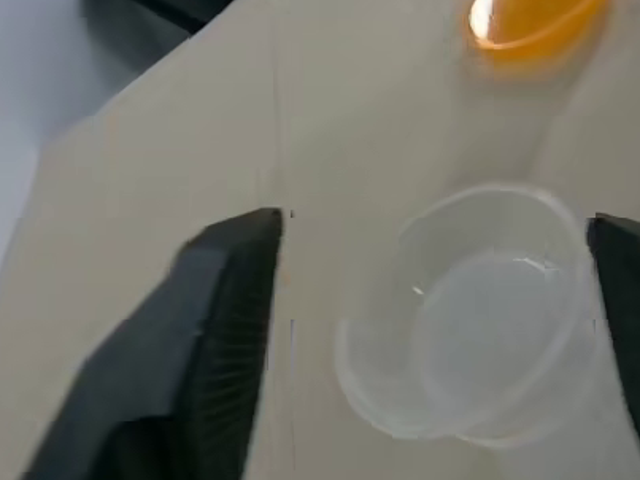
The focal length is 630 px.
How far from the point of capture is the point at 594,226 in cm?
9.8

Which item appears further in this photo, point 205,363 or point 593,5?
point 593,5

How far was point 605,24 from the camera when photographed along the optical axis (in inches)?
13.66

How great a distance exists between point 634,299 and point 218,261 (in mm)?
56

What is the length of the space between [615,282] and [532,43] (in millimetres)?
307

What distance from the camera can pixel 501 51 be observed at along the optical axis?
38.2cm

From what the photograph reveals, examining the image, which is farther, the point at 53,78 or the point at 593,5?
the point at 53,78

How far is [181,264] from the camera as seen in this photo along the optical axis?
0.079 meters

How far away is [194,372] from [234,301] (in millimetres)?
12

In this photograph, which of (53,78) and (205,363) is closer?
(205,363)

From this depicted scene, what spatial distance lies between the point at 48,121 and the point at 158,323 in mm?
894

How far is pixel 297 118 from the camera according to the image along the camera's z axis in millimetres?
526

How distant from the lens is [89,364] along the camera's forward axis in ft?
0.221

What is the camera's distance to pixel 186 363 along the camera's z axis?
6.5 cm

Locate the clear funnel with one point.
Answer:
[472, 321]

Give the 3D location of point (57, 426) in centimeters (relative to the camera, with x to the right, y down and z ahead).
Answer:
(-2.5, 1.8, 6.4)

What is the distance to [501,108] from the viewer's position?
0.371 metres

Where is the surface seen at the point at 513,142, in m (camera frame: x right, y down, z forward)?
(0.111, -0.056, 0.349)
